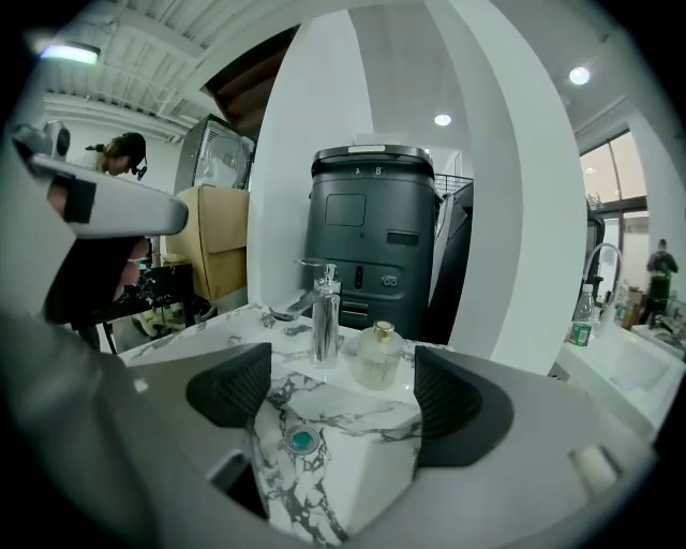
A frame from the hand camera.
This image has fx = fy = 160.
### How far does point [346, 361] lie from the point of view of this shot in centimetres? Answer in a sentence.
I'd say 26.2 centimetres.

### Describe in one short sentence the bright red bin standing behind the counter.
The bin-like container behind the counter is dark grey, not bright red.

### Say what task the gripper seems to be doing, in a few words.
Reaching for a small glass bottle

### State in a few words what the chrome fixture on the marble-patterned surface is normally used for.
Dispensing water

